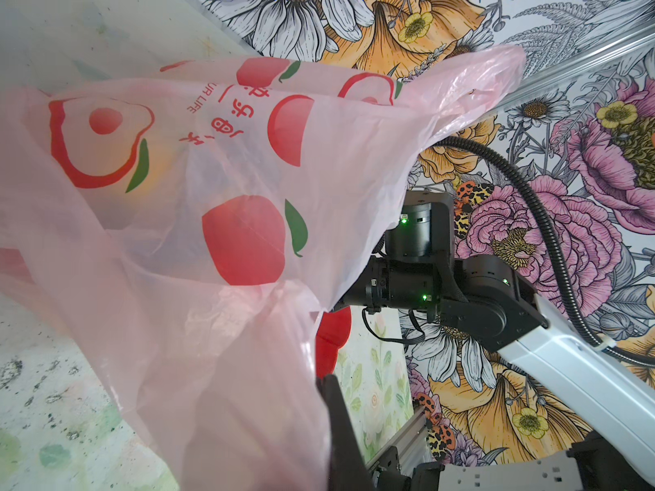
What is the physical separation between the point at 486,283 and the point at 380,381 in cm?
44.0

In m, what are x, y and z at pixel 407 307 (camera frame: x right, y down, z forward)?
(0.089, 0.064, 0.316)

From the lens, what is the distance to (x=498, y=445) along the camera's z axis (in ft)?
2.265

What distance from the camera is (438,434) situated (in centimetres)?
77.0

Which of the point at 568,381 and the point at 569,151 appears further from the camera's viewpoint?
the point at 569,151

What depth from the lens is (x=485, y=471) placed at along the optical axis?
1.299ft

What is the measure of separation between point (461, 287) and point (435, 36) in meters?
0.524

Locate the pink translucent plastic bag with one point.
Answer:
(195, 212)

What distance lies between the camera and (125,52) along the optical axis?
1.030 ft

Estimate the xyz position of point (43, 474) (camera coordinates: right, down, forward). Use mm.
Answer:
(-212, 160, 208)

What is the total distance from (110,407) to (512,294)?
38.1 cm

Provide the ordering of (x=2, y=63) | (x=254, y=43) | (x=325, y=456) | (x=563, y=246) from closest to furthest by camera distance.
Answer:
(x=325, y=456) < (x=2, y=63) < (x=254, y=43) < (x=563, y=246)

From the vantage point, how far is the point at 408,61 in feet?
1.982

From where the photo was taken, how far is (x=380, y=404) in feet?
2.004

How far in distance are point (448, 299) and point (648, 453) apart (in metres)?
0.220

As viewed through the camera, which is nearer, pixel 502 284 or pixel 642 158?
pixel 502 284

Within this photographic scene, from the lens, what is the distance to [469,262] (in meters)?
0.306

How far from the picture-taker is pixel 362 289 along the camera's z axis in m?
0.323
